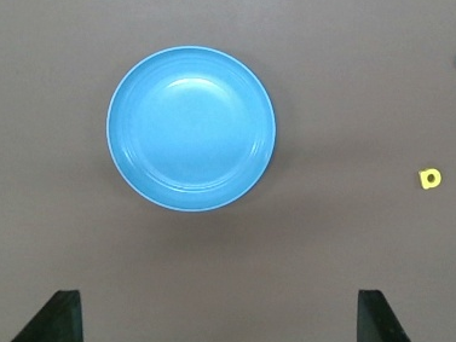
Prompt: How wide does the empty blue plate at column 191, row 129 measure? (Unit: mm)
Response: That'd be about 199 mm.

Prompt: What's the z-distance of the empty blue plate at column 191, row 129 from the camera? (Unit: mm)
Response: Estimated at 571 mm.

